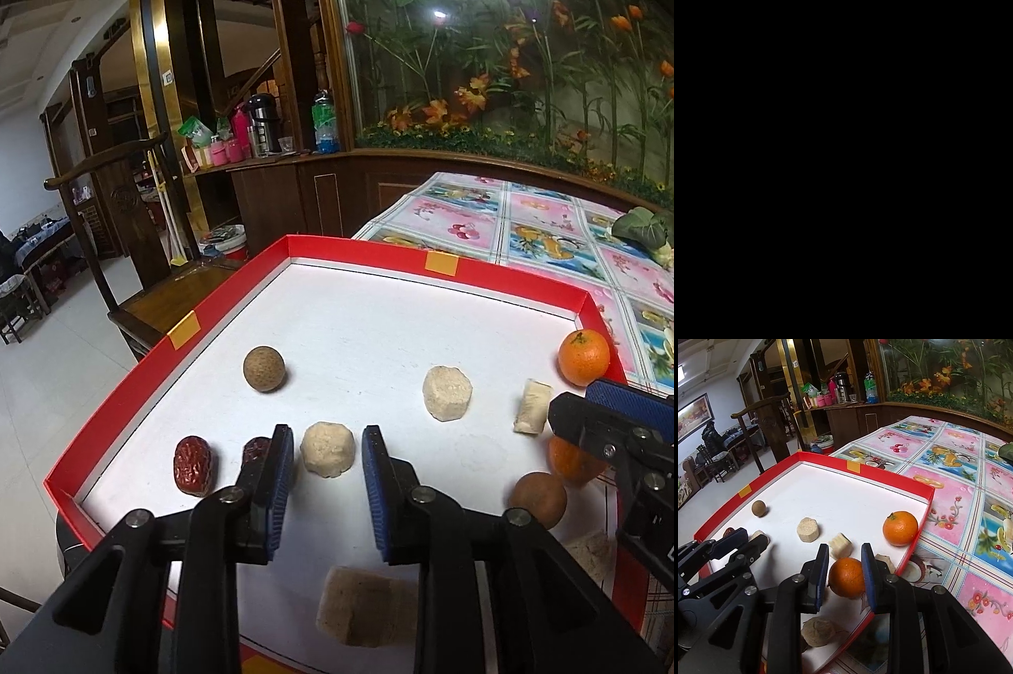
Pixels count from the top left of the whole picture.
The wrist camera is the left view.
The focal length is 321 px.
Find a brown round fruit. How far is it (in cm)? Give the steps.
Location: (264, 368)
Edge pixels: (257, 346), (271, 392)
Size in the image = sqrt((271 - 257)^2 + (392 - 346)^2) = 48 px
True size ≈ 2.4 cm
Depth = focal length * true size / size in the image = 321 * 2.4 / 48 = 16.1 cm
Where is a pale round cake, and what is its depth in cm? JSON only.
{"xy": [327, 447], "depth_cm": 12.6}
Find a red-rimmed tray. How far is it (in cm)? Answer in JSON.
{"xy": [362, 248], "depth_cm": 24.9}
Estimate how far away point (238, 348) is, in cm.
19.9
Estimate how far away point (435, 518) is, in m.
0.068
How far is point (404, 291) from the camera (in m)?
0.235
